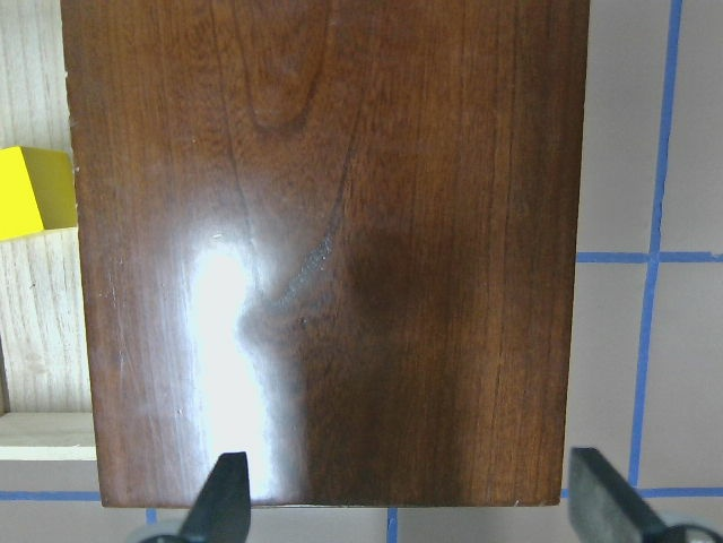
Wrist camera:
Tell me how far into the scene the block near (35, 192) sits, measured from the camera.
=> 30.8 cm
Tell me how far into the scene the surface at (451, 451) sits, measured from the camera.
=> 29.1 cm
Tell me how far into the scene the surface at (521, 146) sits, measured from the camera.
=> 26.6 cm
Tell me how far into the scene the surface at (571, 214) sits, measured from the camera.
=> 27.1 cm
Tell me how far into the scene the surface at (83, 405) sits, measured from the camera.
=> 37.7 cm
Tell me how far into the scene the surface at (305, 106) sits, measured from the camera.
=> 26.2 cm
